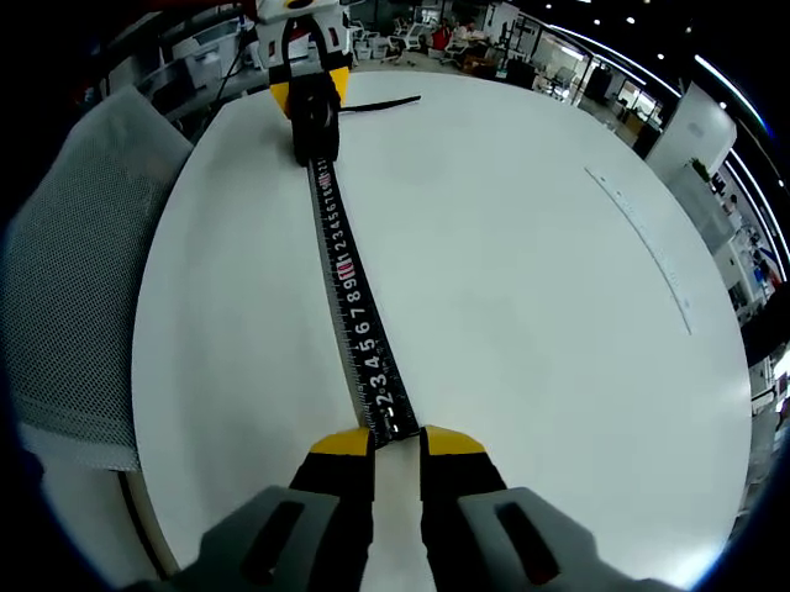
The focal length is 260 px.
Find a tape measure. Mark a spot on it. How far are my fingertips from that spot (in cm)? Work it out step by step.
Where the fingertips would meet: at (406, 424), depth ~ 12.5 cm
Tape measure: at (377, 387), depth ~ 12.9 cm
Ahead = object depth - fingertip depth = 12.9 - 12.5 = 0.4 cm
Right of the fingertips ~ -1.5 cm
Down from the fingertips ~ -1.9 cm
Total distance = sqrt(ahead**2 + right**2 + down**2) = sqrt(0.4**2 + (-1.5)**2 + (-1.9)**2) = 2.5 cm
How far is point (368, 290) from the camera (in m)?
0.154
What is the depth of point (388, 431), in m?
0.117
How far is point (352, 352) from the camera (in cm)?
13.9
